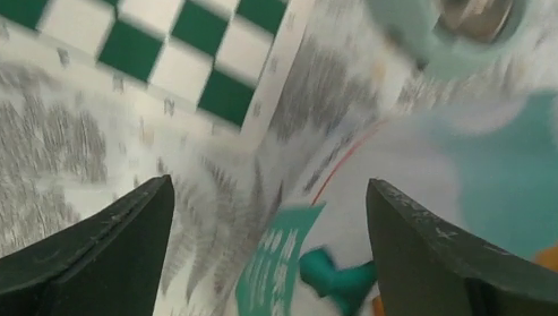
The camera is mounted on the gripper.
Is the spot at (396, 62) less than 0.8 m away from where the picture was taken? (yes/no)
Yes.
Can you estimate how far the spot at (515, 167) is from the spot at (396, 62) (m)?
0.26 m.
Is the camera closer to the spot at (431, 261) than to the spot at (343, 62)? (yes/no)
Yes.
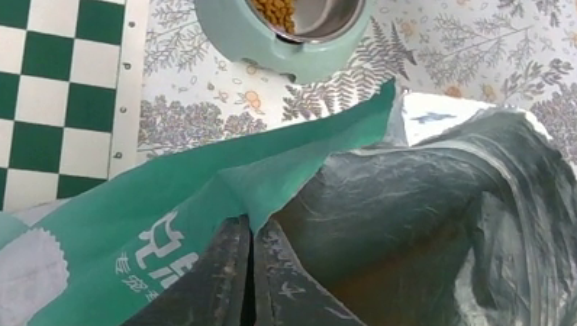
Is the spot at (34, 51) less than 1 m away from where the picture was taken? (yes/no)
Yes.
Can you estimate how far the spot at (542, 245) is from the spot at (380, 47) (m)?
0.42 m.
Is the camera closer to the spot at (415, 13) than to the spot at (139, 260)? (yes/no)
No.
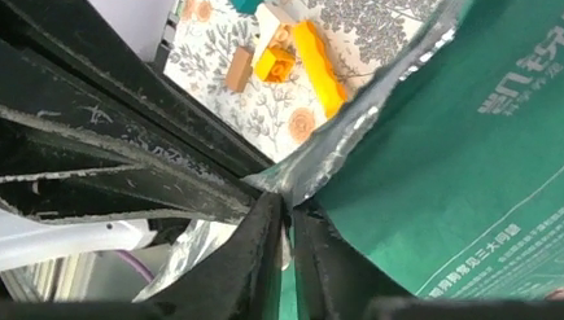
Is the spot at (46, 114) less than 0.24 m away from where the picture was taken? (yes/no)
Yes.
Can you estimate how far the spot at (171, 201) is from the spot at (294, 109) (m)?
0.45 m.
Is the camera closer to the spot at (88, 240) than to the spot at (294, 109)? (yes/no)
Yes.
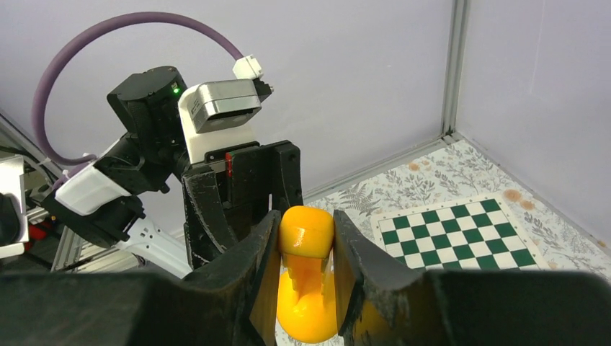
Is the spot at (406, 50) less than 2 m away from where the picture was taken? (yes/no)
Yes.
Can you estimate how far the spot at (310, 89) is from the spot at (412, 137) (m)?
0.41 m.
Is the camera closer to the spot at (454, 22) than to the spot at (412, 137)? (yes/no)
Yes.
